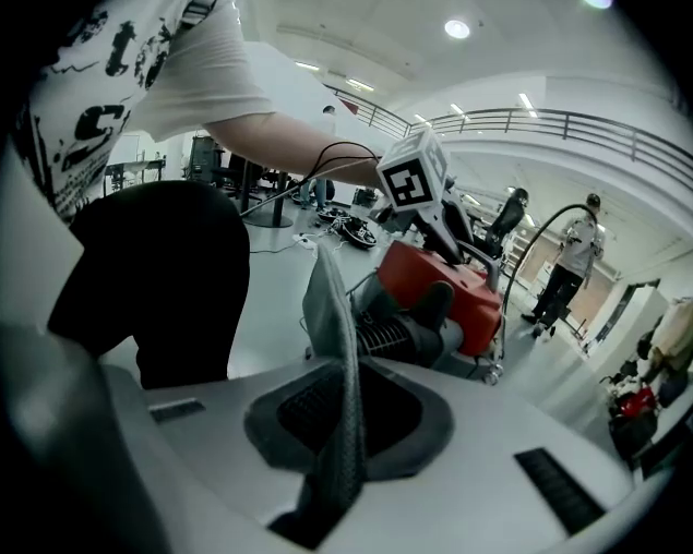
Camera-to-spot at pixel (317, 190) range, in inches? Round it. 101 inches.
what depth is the spot at pixel (338, 128) at
(in inches) Round it. 123 inches.
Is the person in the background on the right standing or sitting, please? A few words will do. Standing up
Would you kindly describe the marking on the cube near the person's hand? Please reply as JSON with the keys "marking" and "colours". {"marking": "square blocky code-like marker", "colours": ["black", "white"]}
Measure the straight-line distance from the spot at pixel (452, 139) to the spot at (462, 287). (in inches) Round it. 207 inches.
distance from camera to the spot at (462, 287), in inches? Round it. 6 inches.
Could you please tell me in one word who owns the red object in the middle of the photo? Unknown
